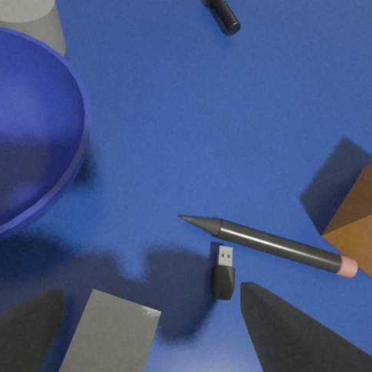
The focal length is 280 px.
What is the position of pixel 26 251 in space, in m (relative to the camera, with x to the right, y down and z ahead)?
(-0.090, 0.037, 0.157)

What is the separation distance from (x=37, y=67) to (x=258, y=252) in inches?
7.00

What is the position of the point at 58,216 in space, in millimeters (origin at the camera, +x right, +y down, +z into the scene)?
(-77, 19, 168)

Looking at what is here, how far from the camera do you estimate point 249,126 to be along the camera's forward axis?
0.224 m

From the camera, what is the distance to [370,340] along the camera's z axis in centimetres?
17.1

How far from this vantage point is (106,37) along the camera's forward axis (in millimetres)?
238

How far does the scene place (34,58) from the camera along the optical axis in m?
0.164

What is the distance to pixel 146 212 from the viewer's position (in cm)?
17.9

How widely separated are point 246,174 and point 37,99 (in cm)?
14.9

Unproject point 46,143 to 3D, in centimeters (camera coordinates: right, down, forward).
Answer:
(-9.1, -2.7, 18.1)

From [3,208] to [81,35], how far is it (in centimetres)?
15.9

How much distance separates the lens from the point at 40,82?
0.173 m

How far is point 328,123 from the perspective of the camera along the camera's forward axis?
24.1 cm

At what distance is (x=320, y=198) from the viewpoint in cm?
20.8

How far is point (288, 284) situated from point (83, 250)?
126mm

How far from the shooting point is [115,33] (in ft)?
0.794

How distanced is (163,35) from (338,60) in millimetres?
170
